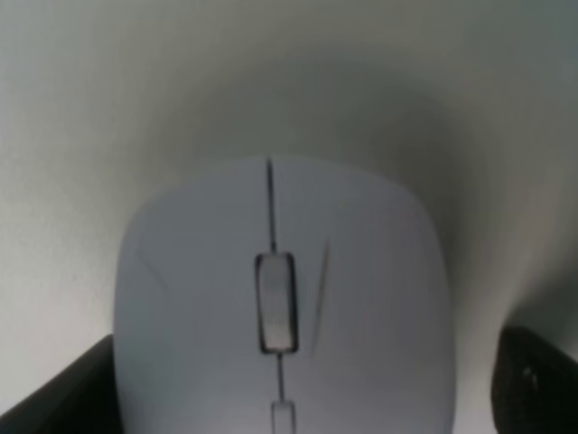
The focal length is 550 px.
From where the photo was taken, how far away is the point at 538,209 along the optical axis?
103 millimetres

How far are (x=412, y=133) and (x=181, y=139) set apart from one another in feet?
0.139

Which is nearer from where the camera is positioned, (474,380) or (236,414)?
(236,414)

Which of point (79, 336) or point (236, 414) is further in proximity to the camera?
point (79, 336)

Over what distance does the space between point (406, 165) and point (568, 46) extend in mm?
32

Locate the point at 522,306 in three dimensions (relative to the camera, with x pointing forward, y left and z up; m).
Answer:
(0.114, -0.048, -0.019)

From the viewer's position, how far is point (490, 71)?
3.68 inches

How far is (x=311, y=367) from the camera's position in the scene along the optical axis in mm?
93

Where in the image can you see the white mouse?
(281, 299)

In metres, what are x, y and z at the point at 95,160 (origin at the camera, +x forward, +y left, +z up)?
(0.106, 0.037, 0.010)

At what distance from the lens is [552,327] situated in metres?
0.115

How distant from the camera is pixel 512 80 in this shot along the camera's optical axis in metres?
0.094

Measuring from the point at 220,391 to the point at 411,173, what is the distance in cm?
5.2

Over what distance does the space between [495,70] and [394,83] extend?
0.017 meters

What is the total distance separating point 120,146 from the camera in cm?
10.4

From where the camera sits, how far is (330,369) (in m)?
0.092

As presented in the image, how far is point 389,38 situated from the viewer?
0.092 m
